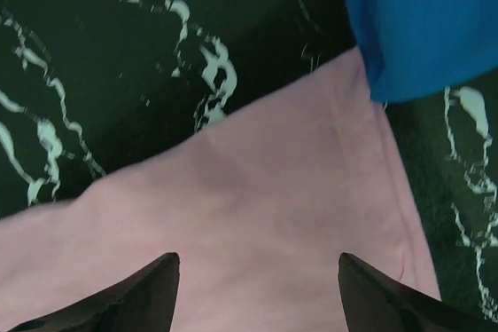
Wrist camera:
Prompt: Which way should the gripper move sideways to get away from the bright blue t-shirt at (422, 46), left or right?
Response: left

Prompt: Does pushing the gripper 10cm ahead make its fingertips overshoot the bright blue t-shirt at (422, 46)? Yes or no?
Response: Yes

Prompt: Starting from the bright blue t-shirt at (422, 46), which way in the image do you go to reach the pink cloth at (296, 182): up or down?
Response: down

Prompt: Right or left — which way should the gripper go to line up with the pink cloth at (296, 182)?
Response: right

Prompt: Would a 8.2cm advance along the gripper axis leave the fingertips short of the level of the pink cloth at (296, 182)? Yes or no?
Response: No

